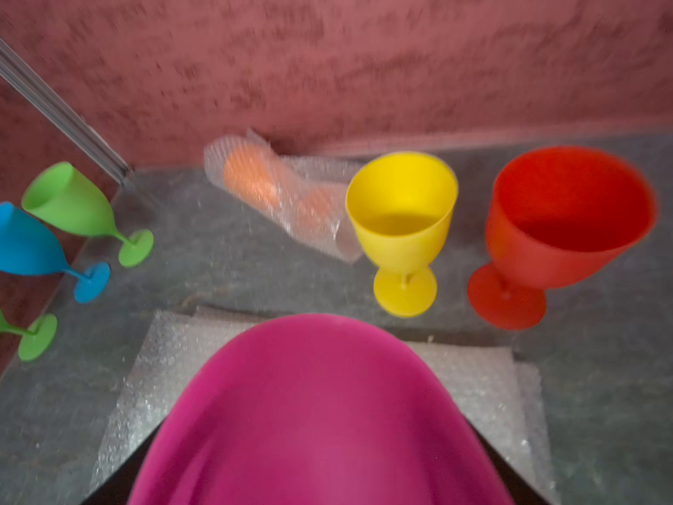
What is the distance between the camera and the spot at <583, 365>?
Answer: Roughly 30.2 centimetres.
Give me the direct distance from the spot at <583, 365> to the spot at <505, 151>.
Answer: Roughly 27.7 centimetres.
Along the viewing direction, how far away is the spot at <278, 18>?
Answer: Roughly 36.5 centimetres.
